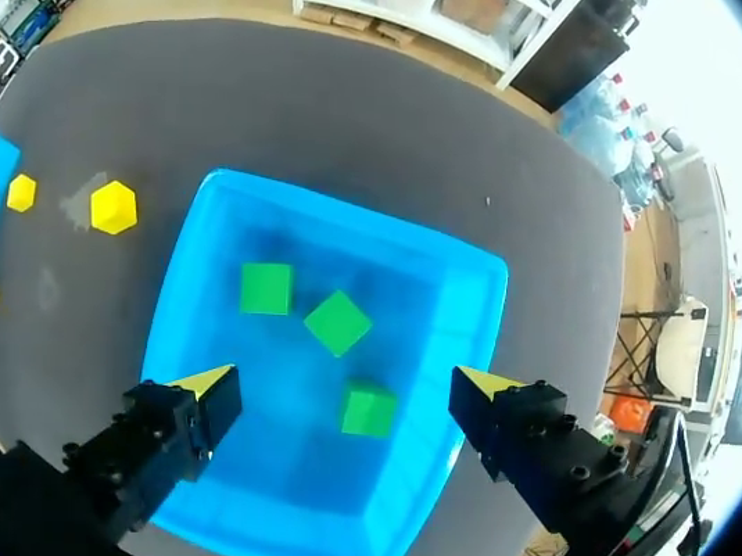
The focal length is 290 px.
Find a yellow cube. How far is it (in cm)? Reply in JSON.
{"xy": [114, 204], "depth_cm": 16.2}
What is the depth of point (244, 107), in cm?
21.3
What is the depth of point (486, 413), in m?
0.076
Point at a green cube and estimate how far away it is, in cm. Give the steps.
Pixel: (336, 322)
Endpoints: (321, 305), (356, 342)
Size in pixels = √((356 - 321)² + (342 - 305)²) = 51 px
Physical size ≈ 2.9 cm
Depth = focal length · physical size / size in pixels = 290 · 2.9 / 51 = 16.5 cm
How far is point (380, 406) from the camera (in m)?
0.159
